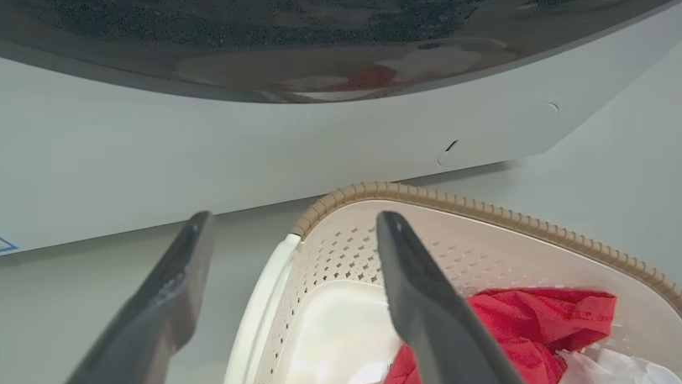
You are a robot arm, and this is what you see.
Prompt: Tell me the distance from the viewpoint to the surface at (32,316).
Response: 0.299 m

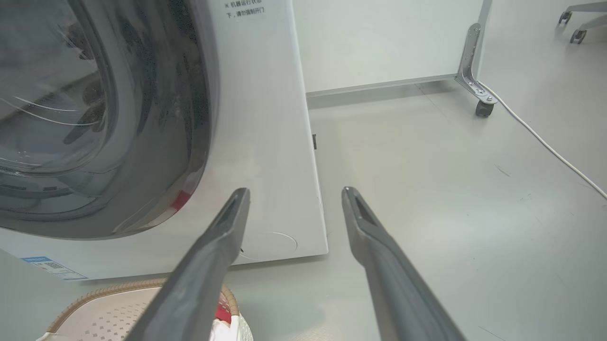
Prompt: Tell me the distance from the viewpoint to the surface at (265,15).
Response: 0.194 m

